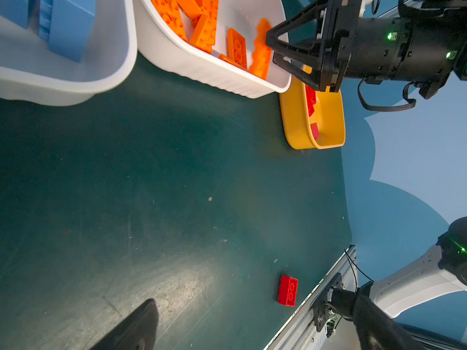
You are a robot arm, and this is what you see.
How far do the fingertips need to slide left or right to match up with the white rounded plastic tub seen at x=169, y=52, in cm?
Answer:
left 8.6
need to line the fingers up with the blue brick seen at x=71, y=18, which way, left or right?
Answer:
left
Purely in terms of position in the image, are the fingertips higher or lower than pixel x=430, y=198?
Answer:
lower
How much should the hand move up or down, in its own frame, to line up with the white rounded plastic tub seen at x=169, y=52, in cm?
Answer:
up 11.1
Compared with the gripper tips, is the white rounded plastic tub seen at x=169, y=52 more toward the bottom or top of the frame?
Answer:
top
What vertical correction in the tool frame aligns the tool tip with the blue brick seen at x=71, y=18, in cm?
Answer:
up 12.1
